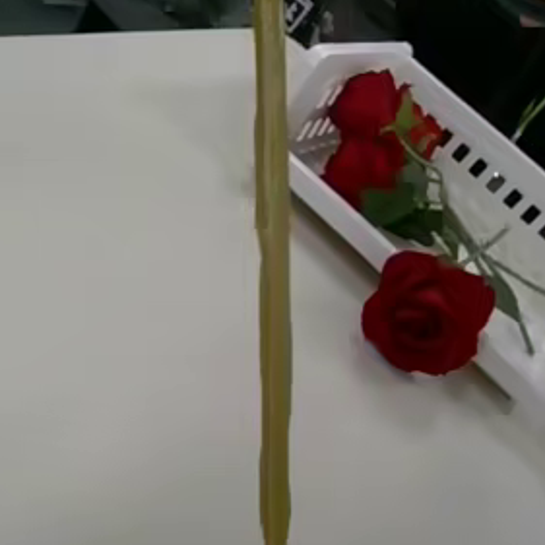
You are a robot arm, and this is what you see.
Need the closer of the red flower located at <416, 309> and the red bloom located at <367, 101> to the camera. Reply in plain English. Between the red flower located at <416, 309> and the red bloom located at <367, 101>, the lens is nearest to the red flower.
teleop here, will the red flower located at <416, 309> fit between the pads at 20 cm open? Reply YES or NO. YES
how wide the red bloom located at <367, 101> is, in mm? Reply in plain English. To fit around the red bloom located at <367, 101>, the fingers should spread 73 mm.
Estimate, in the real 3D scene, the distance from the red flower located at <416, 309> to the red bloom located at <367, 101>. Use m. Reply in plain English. Measured in 3D, the distance from the red flower located at <416, 309> to the red bloom located at <367, 101> is 0.240 m.
